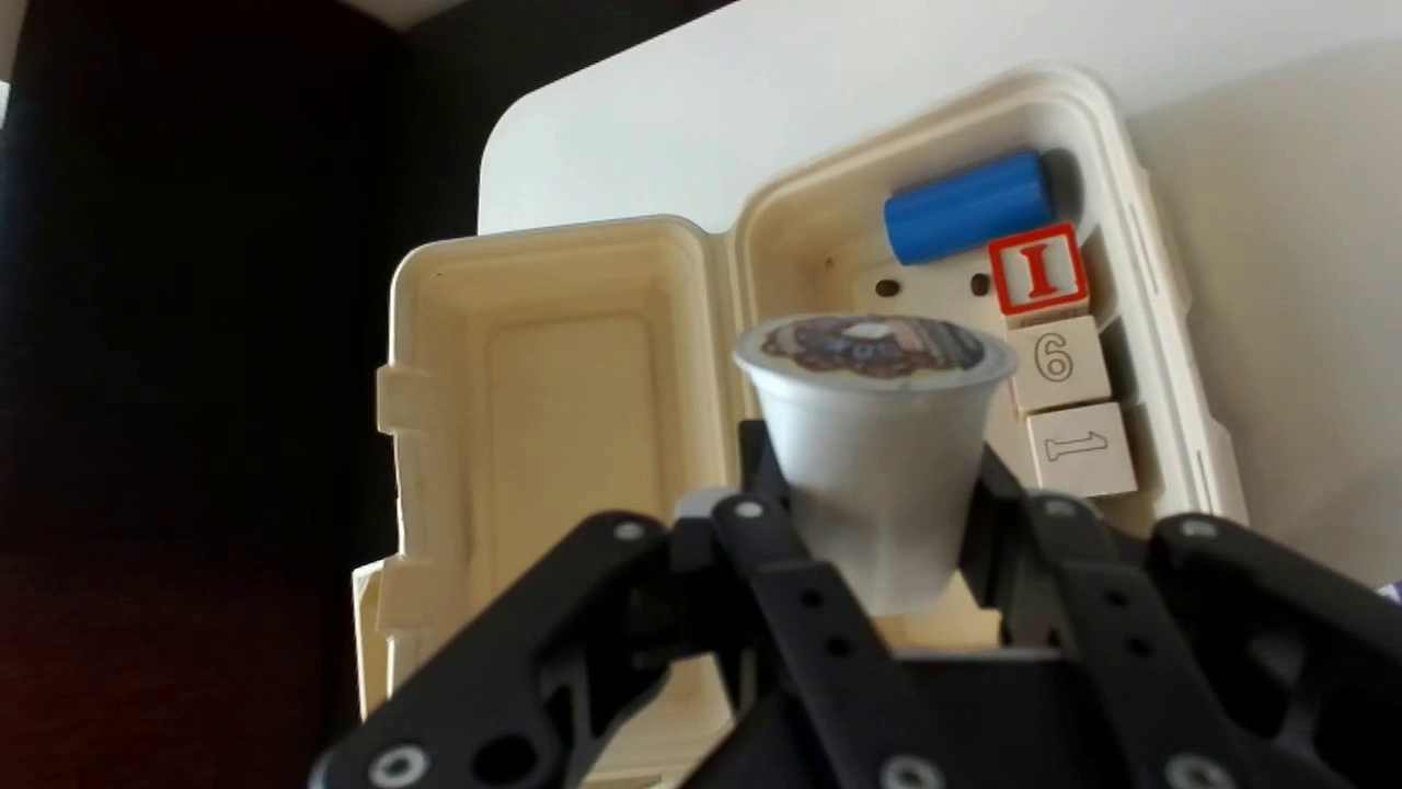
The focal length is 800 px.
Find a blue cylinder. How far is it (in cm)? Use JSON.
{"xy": [969, 208], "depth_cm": 31.3}
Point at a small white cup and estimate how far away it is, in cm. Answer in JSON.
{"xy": [893, 466], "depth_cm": 13.2}
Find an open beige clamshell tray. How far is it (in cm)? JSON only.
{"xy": [570, 396], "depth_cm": 37.2}
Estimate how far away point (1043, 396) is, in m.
0.285
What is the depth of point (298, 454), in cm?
88.8
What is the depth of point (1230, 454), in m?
0.241
